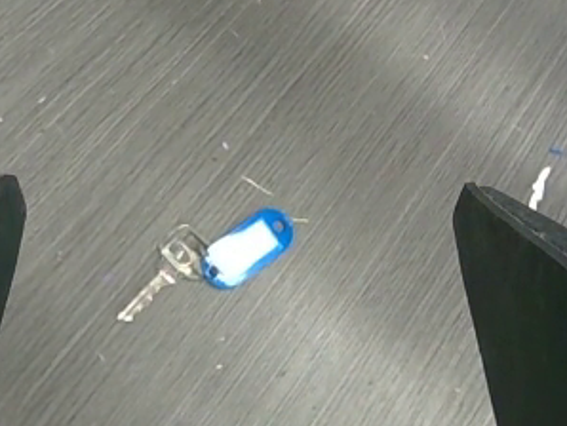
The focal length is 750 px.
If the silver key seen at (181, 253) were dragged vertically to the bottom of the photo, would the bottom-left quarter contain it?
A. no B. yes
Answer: B
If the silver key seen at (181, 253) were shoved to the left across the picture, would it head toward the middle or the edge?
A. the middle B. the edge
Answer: B
